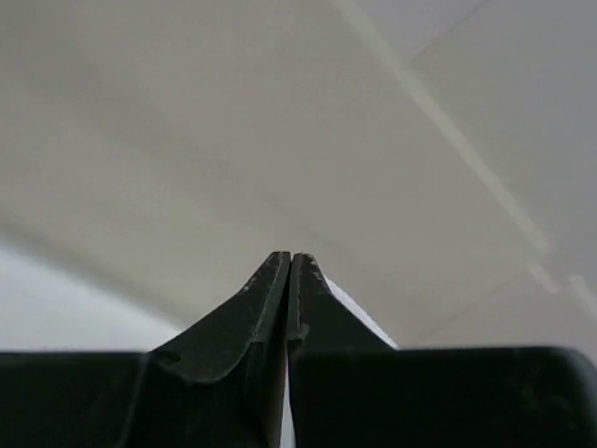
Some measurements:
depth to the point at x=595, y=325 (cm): 94.6
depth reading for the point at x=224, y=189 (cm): 71.7
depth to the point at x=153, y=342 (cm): 81.0
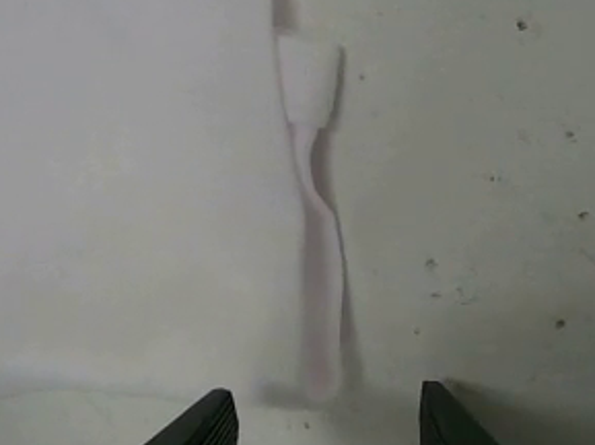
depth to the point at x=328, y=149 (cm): 16.0
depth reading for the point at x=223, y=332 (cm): 19.3
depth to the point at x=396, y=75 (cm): 14.6
